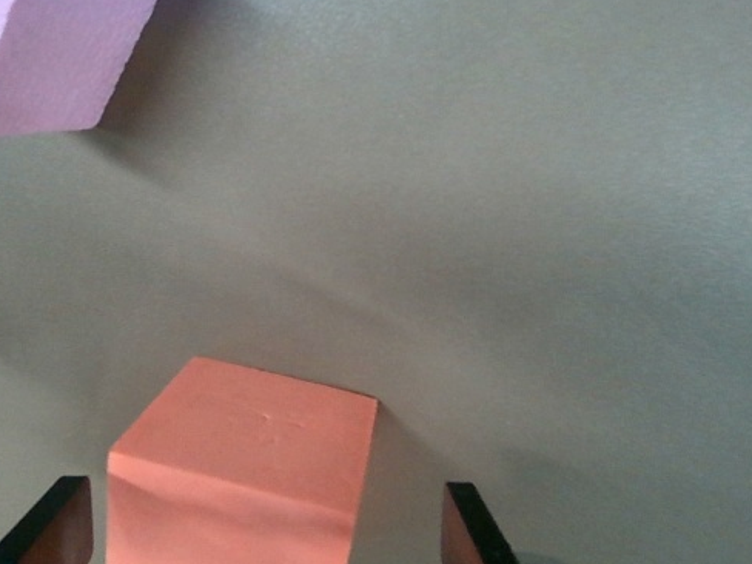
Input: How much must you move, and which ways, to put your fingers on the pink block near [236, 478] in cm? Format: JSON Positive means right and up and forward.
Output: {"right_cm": -0.6, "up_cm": 1.9, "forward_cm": -2.3}
